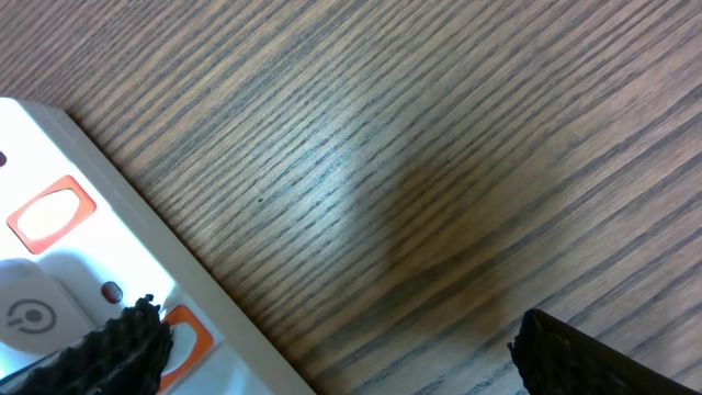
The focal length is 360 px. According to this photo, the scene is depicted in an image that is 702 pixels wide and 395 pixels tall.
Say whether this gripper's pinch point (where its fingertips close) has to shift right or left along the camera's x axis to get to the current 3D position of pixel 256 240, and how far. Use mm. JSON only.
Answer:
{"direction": "left", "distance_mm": 31}

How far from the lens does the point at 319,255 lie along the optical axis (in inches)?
4.66

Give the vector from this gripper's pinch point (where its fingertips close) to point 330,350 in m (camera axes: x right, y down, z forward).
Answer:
(-0.005, 0.017, 0.024)

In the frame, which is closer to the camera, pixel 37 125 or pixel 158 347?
pixel 158 347

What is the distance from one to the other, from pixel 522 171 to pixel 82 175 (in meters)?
0.136

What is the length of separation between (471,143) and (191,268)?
9.9 cm

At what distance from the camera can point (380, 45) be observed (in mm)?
115

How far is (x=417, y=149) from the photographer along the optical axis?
4.48 inches

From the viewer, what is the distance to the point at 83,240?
0.104 metres

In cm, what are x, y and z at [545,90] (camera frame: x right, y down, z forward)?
(6.1, -3.2, 10.8)

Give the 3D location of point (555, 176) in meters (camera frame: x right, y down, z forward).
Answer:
(0.064, -0.006, 0.109)

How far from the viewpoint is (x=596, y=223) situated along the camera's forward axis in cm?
10.7

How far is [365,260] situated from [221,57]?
85 mm

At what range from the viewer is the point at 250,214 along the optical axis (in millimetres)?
121

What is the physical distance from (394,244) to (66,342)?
0.293ft

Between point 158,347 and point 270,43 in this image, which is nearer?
point 158,347

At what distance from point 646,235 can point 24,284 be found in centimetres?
16.9

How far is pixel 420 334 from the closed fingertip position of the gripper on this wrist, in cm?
3.2

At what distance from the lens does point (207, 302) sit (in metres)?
0.110

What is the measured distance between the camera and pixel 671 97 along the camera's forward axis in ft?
0.342

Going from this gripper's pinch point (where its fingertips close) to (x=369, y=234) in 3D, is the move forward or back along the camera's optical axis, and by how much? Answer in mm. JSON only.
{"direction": "forward", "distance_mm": 22}

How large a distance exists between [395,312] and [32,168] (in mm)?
121

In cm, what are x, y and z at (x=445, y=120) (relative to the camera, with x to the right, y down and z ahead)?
(3.1, -2.4, 11.2)

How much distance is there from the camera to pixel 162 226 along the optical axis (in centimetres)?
12.2
